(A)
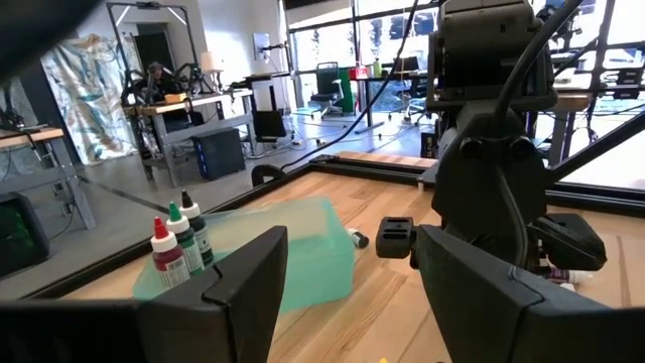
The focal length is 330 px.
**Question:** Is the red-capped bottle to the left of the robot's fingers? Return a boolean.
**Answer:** True

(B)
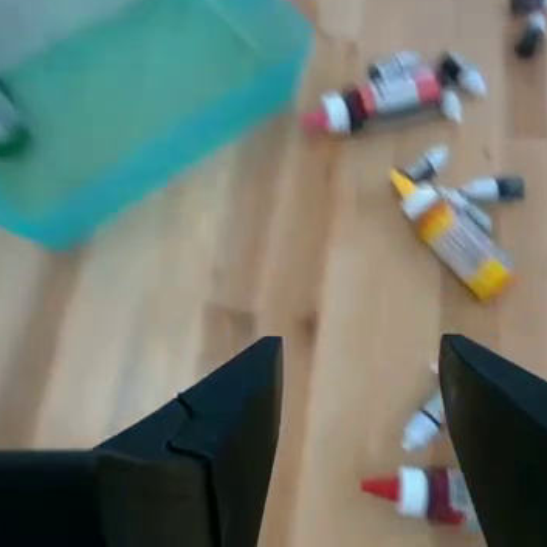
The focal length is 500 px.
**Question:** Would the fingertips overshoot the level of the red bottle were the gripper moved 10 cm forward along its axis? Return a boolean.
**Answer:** False

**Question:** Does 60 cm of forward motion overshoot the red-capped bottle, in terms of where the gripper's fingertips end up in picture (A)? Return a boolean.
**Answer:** True

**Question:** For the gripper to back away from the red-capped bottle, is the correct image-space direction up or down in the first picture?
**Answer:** up

